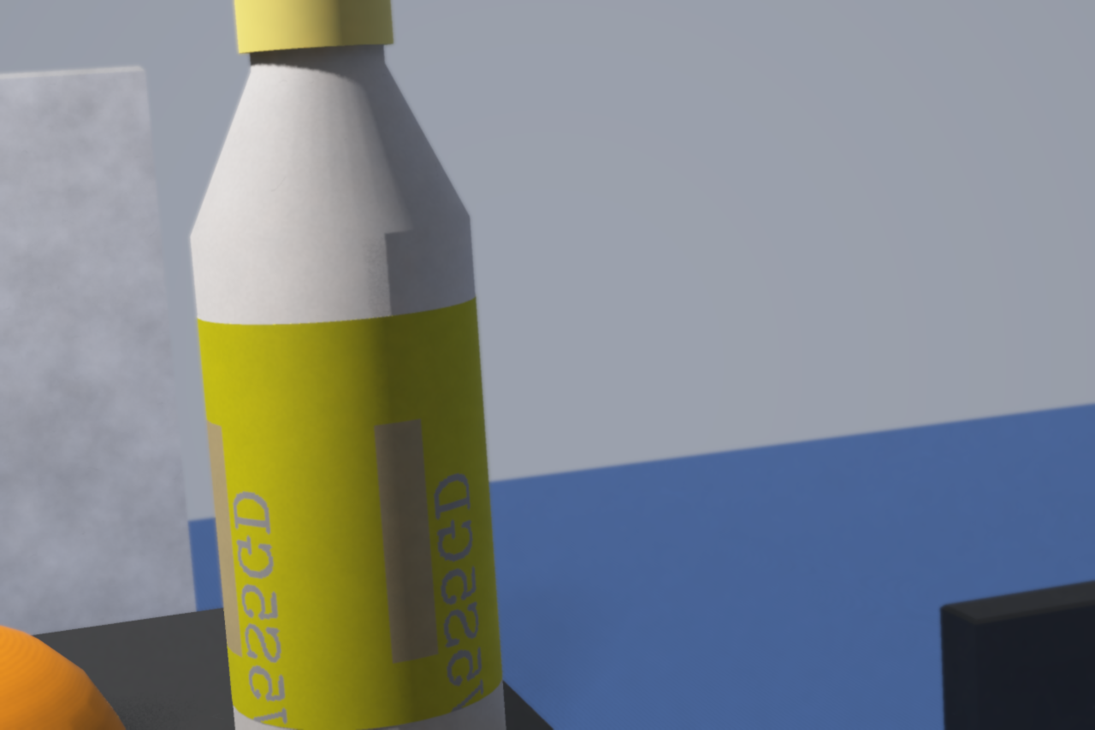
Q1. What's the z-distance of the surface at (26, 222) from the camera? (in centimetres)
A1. Around 141.8 cm

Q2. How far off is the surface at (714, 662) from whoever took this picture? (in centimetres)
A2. Around 334.9 cm

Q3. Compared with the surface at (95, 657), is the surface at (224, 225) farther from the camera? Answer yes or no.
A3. No

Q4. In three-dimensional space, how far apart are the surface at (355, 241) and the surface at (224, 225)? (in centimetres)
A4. Around 2.6 cm

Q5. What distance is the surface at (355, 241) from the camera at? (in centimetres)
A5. Around 34.6 cm

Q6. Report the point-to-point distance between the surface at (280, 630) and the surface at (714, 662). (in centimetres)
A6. Around 304.7 cm

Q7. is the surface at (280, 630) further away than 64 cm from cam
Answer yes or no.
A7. No

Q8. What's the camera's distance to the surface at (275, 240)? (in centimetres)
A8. Around 34.6 cm

